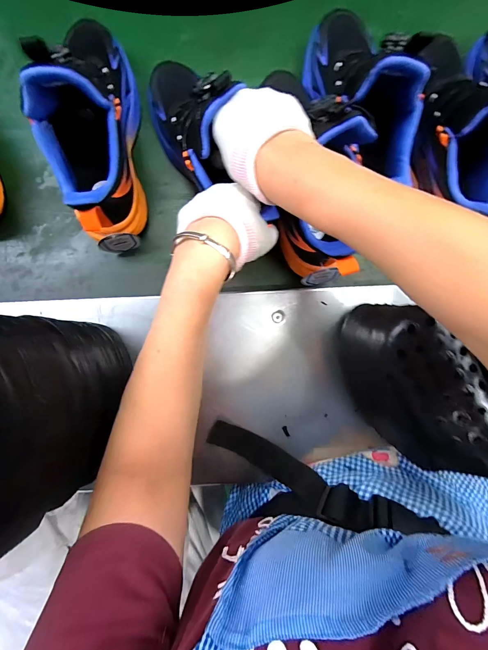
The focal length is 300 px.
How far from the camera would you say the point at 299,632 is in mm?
144

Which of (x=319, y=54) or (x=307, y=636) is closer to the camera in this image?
(x=307, y=636)

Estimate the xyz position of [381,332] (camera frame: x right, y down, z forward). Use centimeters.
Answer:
(12.7, 0.7, 27.8)

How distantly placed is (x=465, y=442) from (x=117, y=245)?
1.327 ft

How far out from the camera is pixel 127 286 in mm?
402

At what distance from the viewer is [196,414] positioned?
0.273 meters

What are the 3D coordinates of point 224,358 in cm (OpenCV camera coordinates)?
(-2.3, 4.1, 37.0)

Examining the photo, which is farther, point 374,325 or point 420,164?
point 420,164

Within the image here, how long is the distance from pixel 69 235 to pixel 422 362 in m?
0.424

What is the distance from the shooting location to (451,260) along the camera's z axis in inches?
6.44

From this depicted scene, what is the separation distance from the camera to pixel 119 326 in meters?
0.371

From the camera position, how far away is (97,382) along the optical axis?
0.282 meters

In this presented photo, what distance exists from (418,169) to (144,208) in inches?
13.02

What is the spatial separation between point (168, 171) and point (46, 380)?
1.026 feet

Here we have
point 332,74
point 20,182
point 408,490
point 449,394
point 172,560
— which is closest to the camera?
point 172,560

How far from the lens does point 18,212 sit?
38.6 cm

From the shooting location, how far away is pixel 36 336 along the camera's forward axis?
224mm

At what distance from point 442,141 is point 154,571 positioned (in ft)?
1.436

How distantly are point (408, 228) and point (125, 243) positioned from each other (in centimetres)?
31.3

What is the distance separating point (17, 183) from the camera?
38.5 cm

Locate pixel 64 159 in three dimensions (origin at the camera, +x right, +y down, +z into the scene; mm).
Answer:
(-192, -177, 323)

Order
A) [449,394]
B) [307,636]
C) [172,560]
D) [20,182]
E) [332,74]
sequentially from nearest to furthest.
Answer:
[307,636] < [172,560] < [449,394] < [332,74] < [20,182]

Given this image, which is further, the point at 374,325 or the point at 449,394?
the point at 374,325
